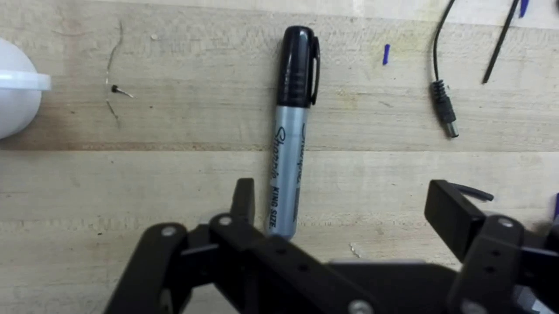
Input: Estimate, in the real 3D scene, the distance from pixel (107, 300) to pixel (142, 199). In cm, please. Digits only.
Output: 7.8
Input: How far does pixel (107, 300) lie from the point of view of this shot in cm? Digits only.
Output: 22.6
Input: So how far away from us is pixel (143, 166) in this picture in cm? Digits only.
Output: 21.6
Input: How far is pixel (331, 36) from where the picture was taken in cm? Digits only.
Output: 22.0
